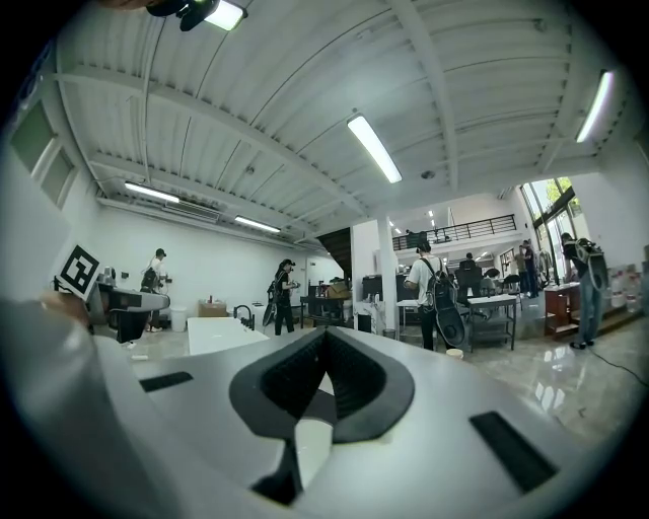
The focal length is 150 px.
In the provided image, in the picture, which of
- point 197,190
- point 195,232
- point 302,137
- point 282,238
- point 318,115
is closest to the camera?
point 318,115

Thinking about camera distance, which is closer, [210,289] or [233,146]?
[233,146]

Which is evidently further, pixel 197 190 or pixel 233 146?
pixel 197 190

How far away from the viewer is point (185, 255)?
4215 millimetres

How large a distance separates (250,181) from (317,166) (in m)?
1.732

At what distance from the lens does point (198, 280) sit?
447.5cm

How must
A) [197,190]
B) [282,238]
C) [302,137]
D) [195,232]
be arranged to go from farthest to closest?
[282,238], [195,232], [197,190], [302,137]

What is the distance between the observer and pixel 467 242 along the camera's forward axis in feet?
17.298

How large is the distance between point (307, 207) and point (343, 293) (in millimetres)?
3142

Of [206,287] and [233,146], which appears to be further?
[206,287]

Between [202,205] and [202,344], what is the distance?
4.569 m

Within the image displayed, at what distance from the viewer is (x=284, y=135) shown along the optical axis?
2.185 metres

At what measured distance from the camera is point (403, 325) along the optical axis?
3.858 m

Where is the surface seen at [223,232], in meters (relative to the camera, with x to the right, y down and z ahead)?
(-3.795, -0.874, 5.103)

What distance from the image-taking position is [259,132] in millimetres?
1993

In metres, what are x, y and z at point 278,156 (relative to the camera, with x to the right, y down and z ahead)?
(-0.811, -1.729, 2.335)

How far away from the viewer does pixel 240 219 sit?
4.268m

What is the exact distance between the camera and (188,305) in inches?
159.86

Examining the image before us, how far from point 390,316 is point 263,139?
15.808ft

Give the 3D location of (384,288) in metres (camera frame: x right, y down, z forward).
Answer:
(1.634, 0.889, 3.991)

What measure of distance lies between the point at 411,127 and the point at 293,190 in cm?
297.4

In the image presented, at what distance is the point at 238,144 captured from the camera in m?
2.239

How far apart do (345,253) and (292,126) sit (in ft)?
18.224
